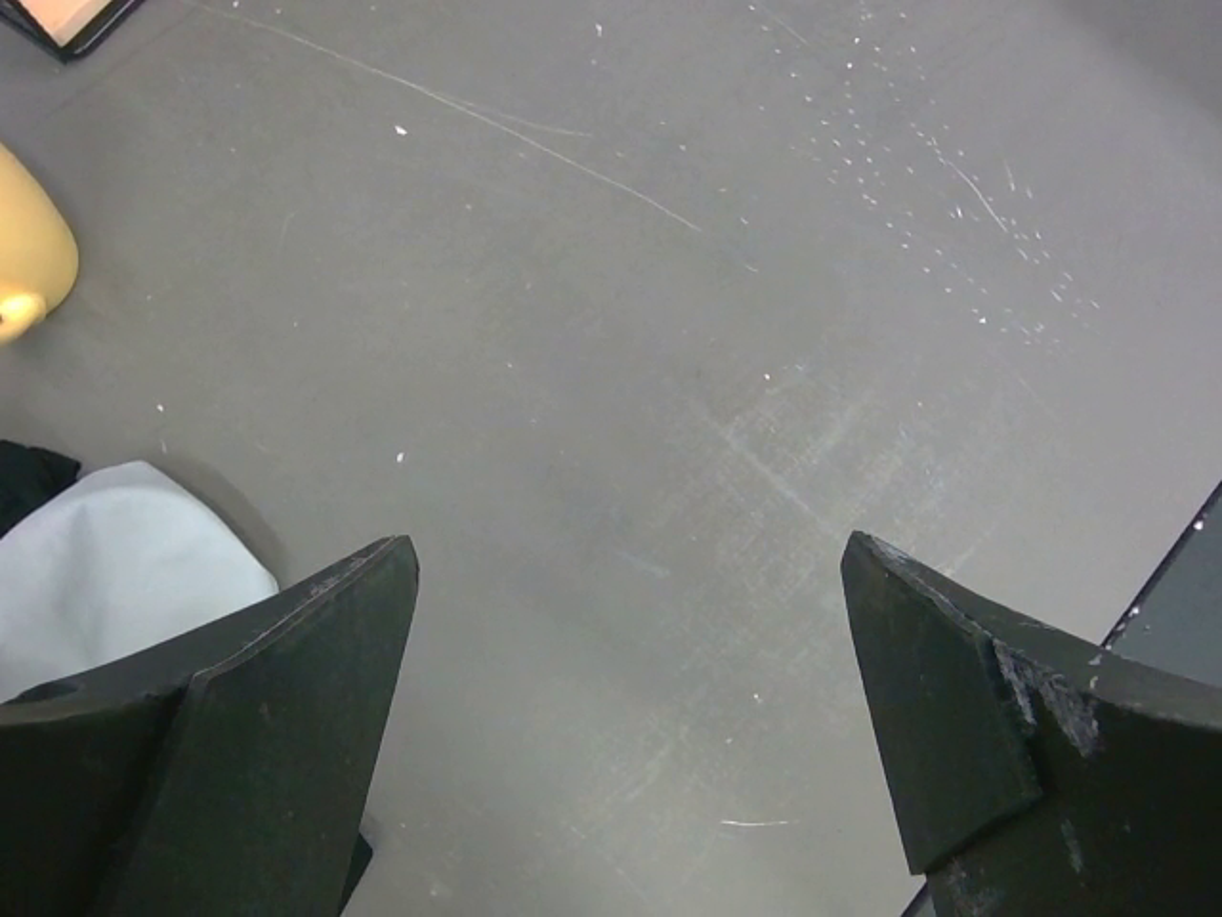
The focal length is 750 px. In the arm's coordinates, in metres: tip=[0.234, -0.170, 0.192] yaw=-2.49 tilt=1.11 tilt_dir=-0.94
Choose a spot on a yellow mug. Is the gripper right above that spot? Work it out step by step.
Yellow mug: at (41, 258)
Spot straight below the gripper: (607, 603)
Error right in the image ≈ -0.234 m
Error up in the image ≈ 0.135 m
Image right, in the arm's axes = (cos(yaw), sin(yaw)) = (cos(-2.49), sin(-2.49)) = (-0.795, -0.606)
Image up, in the arm's axes = (-sin(yaw), cos(yaw)) = (0.606, -0.795)
Move = error right × image right + error up × image up = -0.234 × (-0.795, -0.606) + 0.135 × (0.606, -0.795) = (0.268, 0.034) m
Target = tip + move = (0.234, -0.170) + (0.268, 0.034) = (0.502, -0.136) m
Distance to move = √(0.268² + 0.034²) = 0.270 m
Lined up (within 0.02 m)? 0.270 ≥ 0.02, so no
